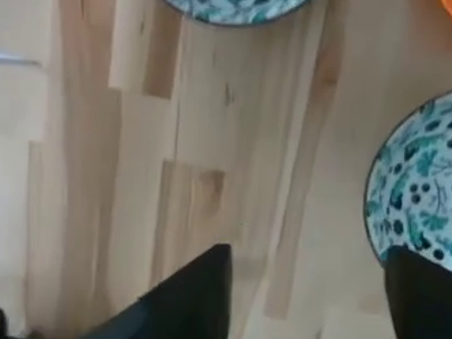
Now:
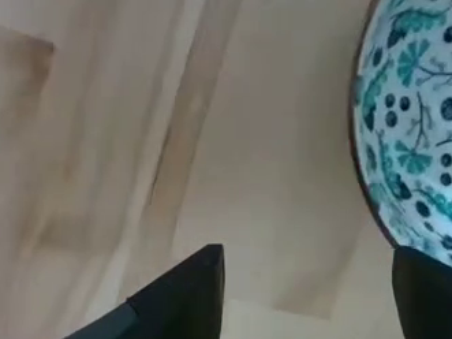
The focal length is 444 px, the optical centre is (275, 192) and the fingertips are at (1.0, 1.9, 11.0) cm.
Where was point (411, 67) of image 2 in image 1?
[427, 165]
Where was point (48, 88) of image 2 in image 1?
[223, 194]
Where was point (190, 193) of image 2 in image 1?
[301, 244]
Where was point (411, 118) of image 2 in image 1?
[432, 195]
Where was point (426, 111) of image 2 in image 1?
[442, 190]
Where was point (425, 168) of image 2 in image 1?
[443, 226]
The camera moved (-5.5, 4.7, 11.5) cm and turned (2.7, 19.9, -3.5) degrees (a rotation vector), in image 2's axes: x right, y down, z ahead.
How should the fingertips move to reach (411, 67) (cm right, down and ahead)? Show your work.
Match in image 1: (427, 165)
Lens distortion: small
With the camera's turn undone = (427, 165) rotated by (-2.7, -19.9, 3.5) degrees = (268, 191)
Parallax in x = 268 - 411 = -143 px
Pixels from centre = 268 - 275 = -7 px
Depth = (focal length * move right - pixels from centre * move ahead) / parallax = (444 * (-5.5) - (-7) * 11.5) / (-143) = (-2442 - (-80.5)) / (-143) = -2361.5 / (-143) = 16.5 cm
Right of the camera = (x - centre x) * depth / focal length = (411 - 275) * 16.5 / 444 = 5.1 cm
Down from the camera = (y - centre y) * depth / focal length = (67 - 192) * 16.5 / 444 = -4.6 cm
Offset = (right, down, depth) - fingertips = (5.1, -4.6, 16.5) - (1.0, 1.9, 11.0) = (4.1, -6.5, 5.5) cm
Between the fingers? no
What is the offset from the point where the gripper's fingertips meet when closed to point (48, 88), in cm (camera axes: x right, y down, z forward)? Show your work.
Match in image 1: (223, 194)
Lens distortion: small
With the camera's turn undone = (223, 194) rotated by (-2.7, -19.9, 3.5) degrees = (52, 208)
Parallax in y = 208 - 88 = 120 px
Pixels from centre = 208 - 192 = 16 px
Depth = (focal length * move down - pixels from centre * move ahead) / parallax = (444 * 4.7 - 16 * 11.5) / 120 = (2086.8 - 184) / 120 = 1902.8 / 120 = 15.9 cm
Right of the camera = (x - centre x) * depth / focal length = (48 - 275) * 15.9 / 444 = -8.1 cm
Down from the camera = (y - centre y) * depth / focal length = (88 - 192) * 15.9 / 444 = -3.7 cm
Offset = (right, down, depth) - fingertips = (-8.1, -3.7, 15.9) - (1.0, 1.9, 11.0) = (-9.1, -5.6, 4.9) cm
Between the fingers? no
